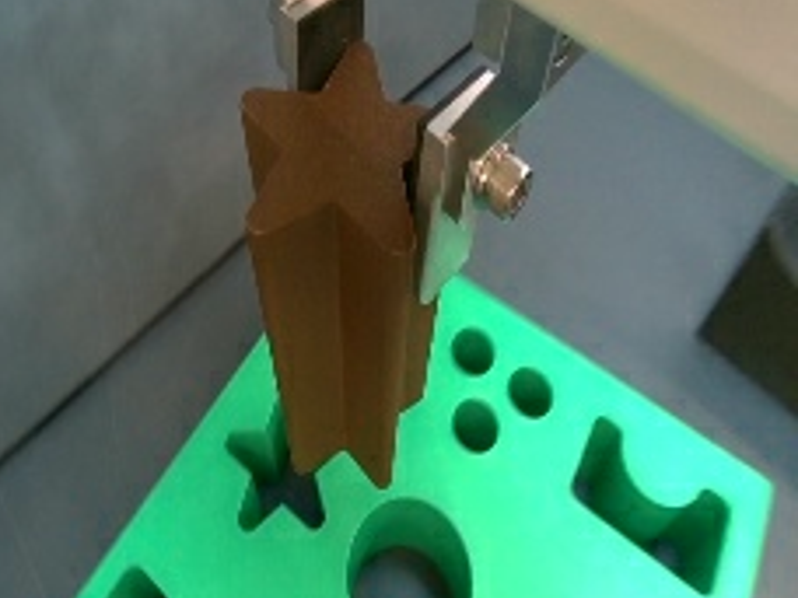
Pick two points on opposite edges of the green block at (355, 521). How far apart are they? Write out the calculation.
Actual span: about 28.1 cm
Edges: (134, 521), (764, 521)
Span in pixels = 764 - 134 = 630 px
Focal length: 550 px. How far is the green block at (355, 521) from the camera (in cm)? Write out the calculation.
Depth = focal length * actual span / span in pixels = 550 * 28.1 / 630 = 24.5 cm
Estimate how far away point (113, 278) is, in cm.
34.0
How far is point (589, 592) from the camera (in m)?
0.228
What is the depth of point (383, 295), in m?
0.119
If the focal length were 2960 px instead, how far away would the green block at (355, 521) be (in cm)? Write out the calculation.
Depth = focal length * actual span / span in pixels = 2960 * 28.1 / 630 = 132.0 cm
